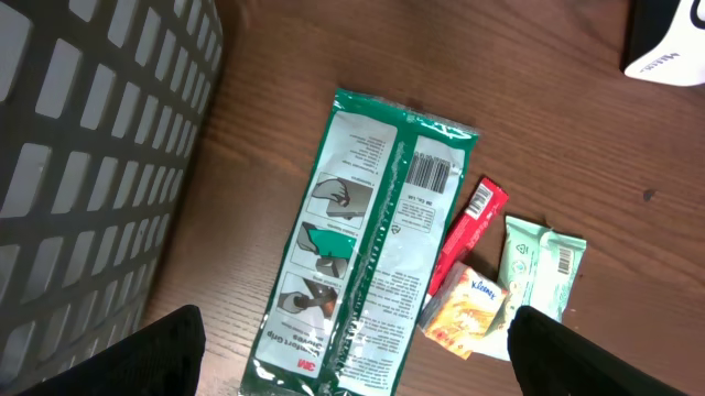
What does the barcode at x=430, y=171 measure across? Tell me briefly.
The breadth of the barcode at x=430, y=171 is about 3.4 centimetres.
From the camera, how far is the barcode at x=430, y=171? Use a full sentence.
From where the picture was taken, the barcode at x=430, y=171 is about 32.8 centimetres away.
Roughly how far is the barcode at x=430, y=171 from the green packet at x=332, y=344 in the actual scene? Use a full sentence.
Taking depth into account, the barcode at x=430, y=171 and the green packet at x=332, y=344 are 18.0 centimetres apart.
